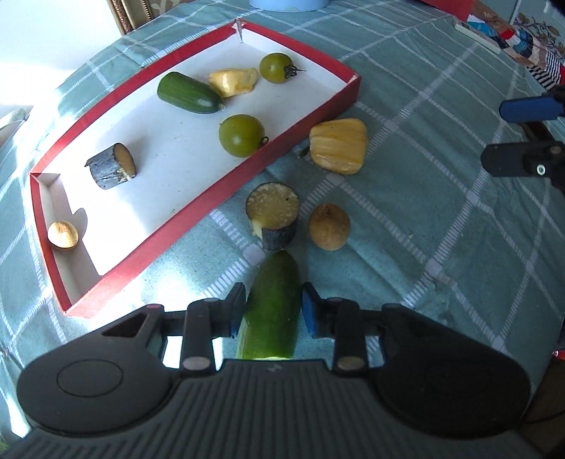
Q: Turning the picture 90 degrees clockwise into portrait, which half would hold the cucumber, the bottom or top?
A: Top.
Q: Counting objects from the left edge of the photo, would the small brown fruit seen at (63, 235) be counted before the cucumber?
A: Yes.
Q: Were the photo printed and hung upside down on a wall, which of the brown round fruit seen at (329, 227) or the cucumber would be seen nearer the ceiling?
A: The brown round fruit.
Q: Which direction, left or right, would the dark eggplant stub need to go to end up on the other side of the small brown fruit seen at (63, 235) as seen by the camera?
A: Left.
